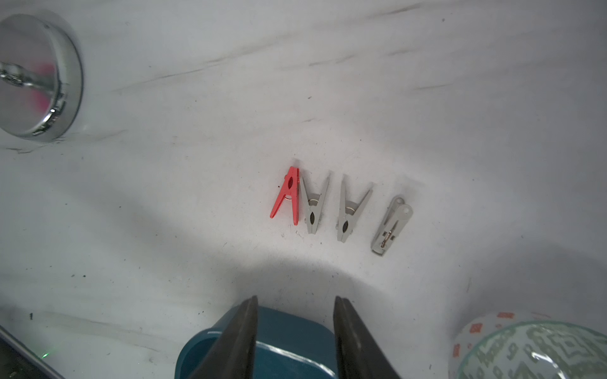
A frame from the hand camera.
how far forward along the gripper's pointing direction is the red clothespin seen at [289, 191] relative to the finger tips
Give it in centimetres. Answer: 13.3
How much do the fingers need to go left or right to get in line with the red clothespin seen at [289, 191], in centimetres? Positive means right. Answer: -0.9
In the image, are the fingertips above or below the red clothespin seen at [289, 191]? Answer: below
